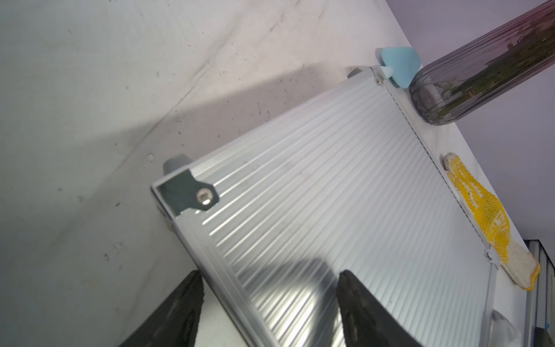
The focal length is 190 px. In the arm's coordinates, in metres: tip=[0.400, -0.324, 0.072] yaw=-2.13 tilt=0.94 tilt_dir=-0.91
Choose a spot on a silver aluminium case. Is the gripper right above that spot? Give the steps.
Silver aluminium case: at (330, 195)
Where the gripper would land: (274, 281)
Error right in the picture ≈ 0.031 m
Error up in the picture ≈ 0.042 m
Picture right, in the arm's axes = (cos(yaw), sin(yaw)) = (cos(-2.13), sin(-2.13)) = (-0.531, -0.848)
Picture up, in the arm's axes = (-sin(yaw), cos(yaw)) = (0.848, -0.531)
Move = error right * picture right + error up * picture up = 0.031 * (-0.531, -0.848) + 0.042 * (0.848, -0.531) = (0.019, -0.049) m
New position = tip + move = (0.400, -0.324) + (0.019, -0.049) = (0.419, -0.373) m
Distance to move = sqrt(0.019^2 + (-0.049)^2) = 0.053 m
Lined up (within 0.02 m)? 0.053 >= 0.02, so no
